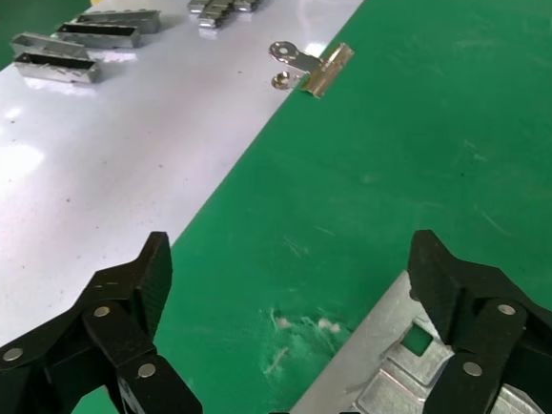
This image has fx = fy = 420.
Looking at this photo, what's the depth of the spot at pixel (367, 370)? I need it in centimetres. Leave out the unit. -> 20.2
Looking at this photo, what's the depth of the spot at pixel (204, 218)? I need it in centimetres. Leave out the unit. -> 26.7
Looking at this photo, what's the depth of the spot at pixel (445, 173)? I need it in centimetres. Leave out the unit. -> 28.5
Looking at this photo, what's the depth of the spot at pixel (121, 261)? I need it in centimetres. Leave out the unit. -> 39.1
Looking at this photo, what's the depth of the spot at pixel (392, 218)? I need it in centimetres. Leave out the unit. -> 26.4
Looking at this photo, what's the depth of the spot at pixel (33, 366)? I need it in centimetres. Leave out the unit. -> 9.2
At what distance from the camera does the spot at pixel (217, 13) appear? I need it in centimetres. Leave out the unit. -> 62.0
